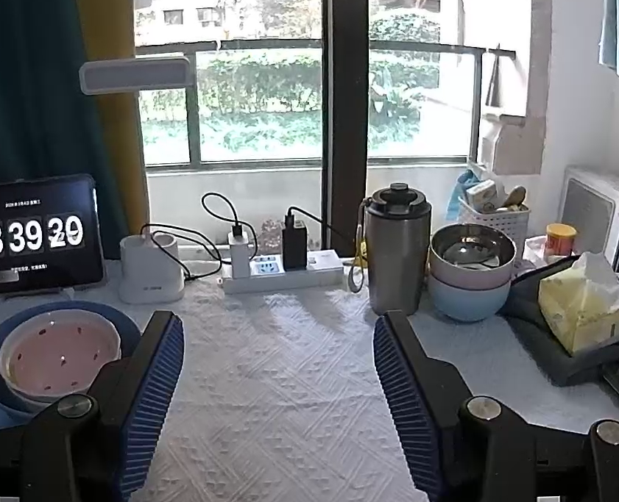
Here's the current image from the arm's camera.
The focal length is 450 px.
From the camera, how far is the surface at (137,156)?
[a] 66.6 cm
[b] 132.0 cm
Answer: [a]
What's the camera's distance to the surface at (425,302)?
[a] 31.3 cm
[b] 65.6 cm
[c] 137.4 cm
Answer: [b]
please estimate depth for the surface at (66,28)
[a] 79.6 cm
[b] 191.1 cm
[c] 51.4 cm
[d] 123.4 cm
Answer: [c]
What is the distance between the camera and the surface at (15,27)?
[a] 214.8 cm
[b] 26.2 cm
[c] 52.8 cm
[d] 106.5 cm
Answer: [c]
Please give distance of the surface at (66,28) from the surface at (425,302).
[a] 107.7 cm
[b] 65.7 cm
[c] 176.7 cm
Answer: [b]
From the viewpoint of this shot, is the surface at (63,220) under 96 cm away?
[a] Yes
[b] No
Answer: [a]
